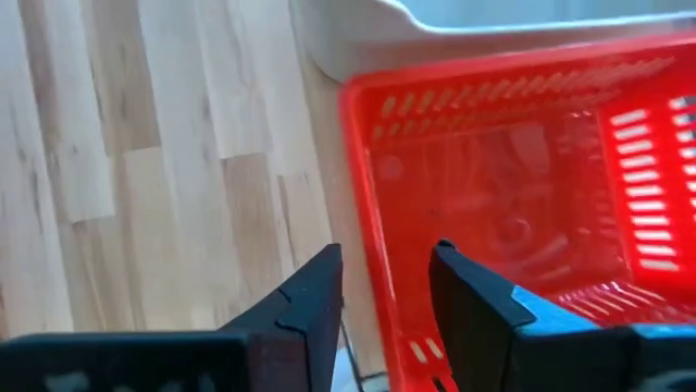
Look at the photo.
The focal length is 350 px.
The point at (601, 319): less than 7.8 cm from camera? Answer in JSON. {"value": false}
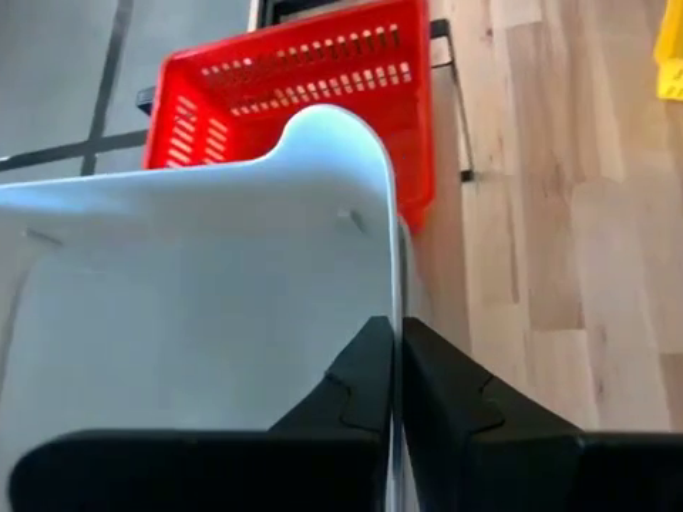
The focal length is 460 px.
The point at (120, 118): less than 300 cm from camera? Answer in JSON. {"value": true}
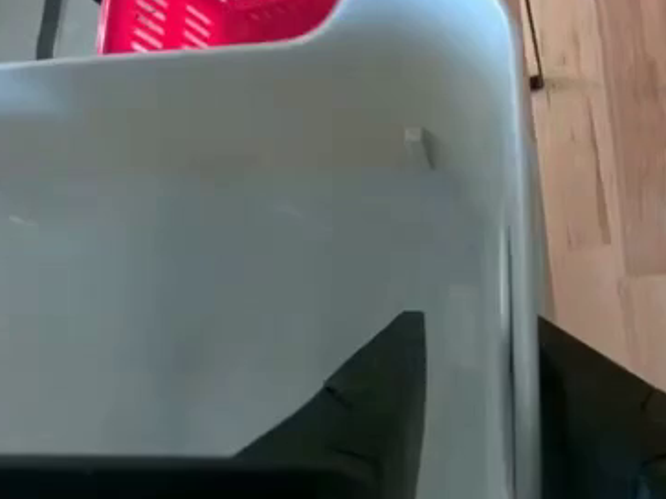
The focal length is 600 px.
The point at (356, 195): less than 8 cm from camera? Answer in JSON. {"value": false}
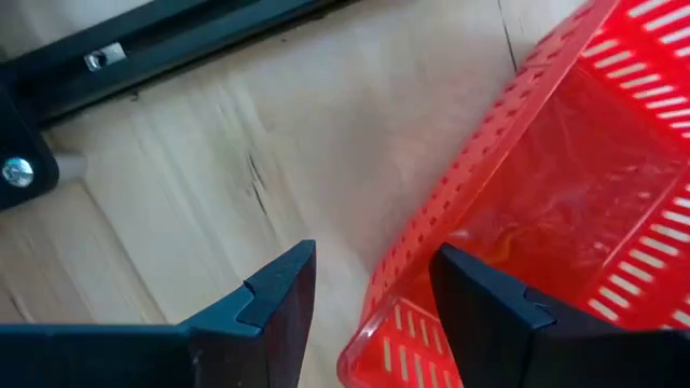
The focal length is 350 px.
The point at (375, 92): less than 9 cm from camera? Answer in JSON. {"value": false}
